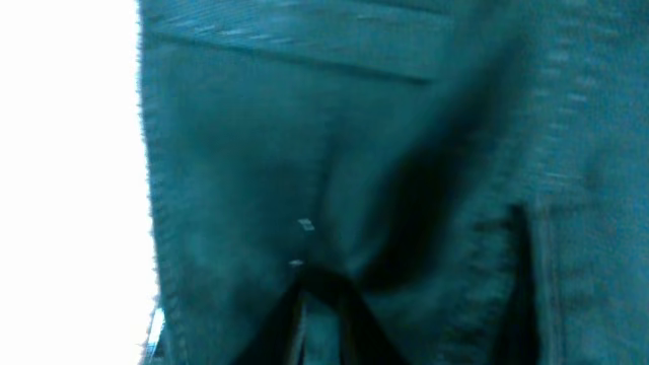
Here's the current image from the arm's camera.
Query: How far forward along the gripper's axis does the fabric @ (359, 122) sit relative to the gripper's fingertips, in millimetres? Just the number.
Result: 33
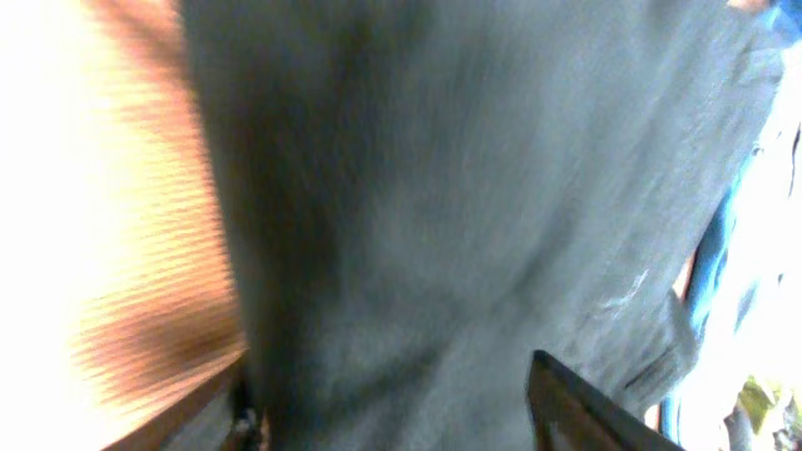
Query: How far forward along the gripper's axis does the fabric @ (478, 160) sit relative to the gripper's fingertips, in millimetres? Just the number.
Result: 62
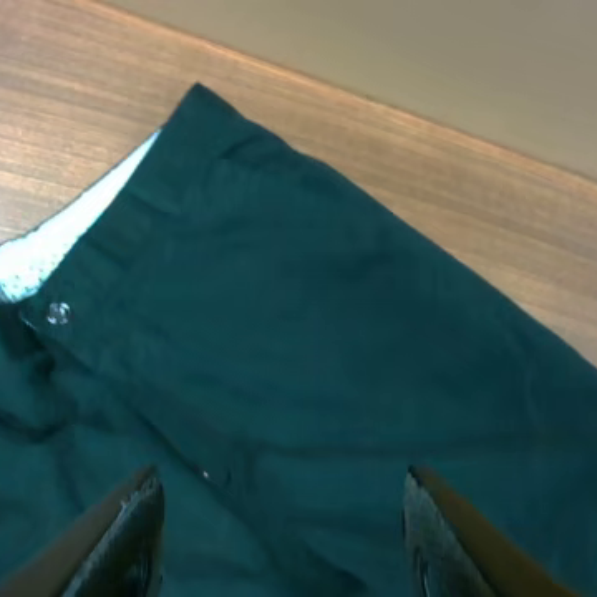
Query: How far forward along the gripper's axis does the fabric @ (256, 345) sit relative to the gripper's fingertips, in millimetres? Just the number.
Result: 255
